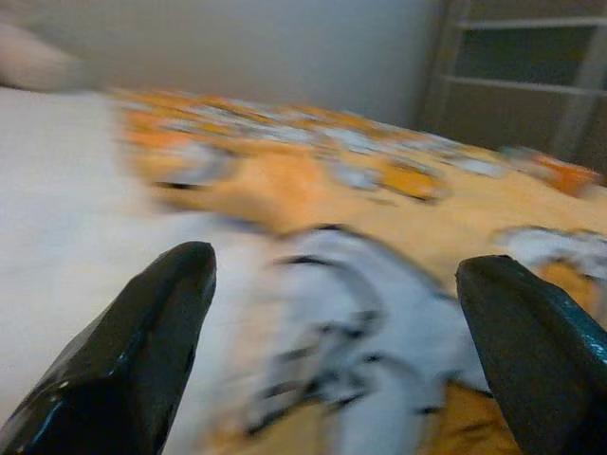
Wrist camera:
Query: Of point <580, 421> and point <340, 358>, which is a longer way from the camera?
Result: point <340, 358>
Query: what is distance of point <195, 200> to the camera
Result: 37.3 cm
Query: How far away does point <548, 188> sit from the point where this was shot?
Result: 68.7 cm
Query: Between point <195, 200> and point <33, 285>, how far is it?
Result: 15.5 cm
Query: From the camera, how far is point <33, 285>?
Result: 25.1 cm
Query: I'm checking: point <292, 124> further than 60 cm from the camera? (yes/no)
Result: yes
